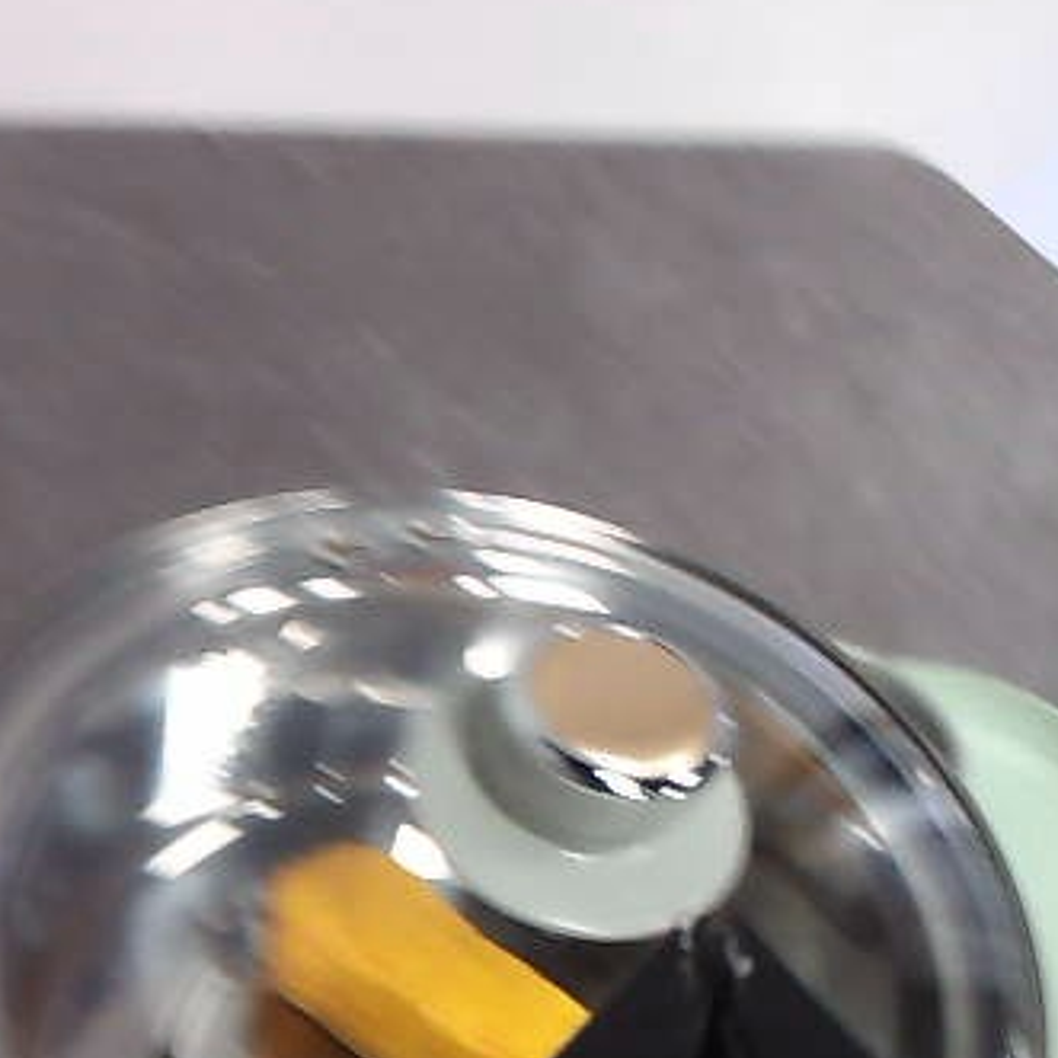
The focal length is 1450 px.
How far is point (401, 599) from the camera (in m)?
0.374
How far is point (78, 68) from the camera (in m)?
0.706
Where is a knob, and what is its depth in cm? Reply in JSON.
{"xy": [599, 743], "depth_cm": 26.0}
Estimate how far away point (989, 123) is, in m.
1.107
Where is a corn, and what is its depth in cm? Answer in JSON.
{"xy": [417, 976], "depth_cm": 30.6}
